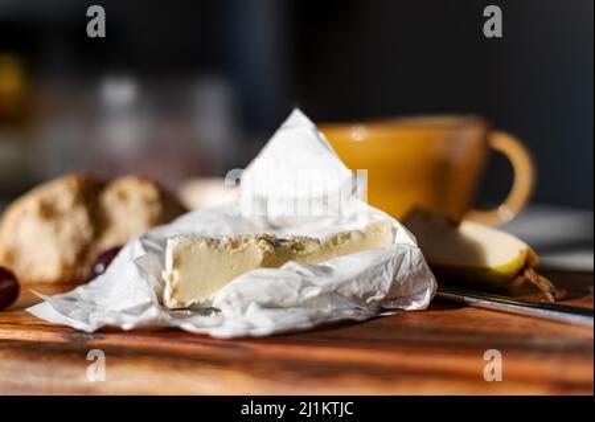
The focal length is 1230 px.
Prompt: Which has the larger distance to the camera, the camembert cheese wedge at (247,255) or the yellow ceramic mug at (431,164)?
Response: the yellow ceramic mug

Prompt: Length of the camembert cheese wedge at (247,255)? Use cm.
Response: 9.8 cm

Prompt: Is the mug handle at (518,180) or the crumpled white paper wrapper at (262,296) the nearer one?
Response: the crumpled white paper wrapper

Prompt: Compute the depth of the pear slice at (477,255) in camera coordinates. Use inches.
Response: 22.4 in

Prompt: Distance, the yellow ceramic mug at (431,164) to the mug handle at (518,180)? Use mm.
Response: 98 mm

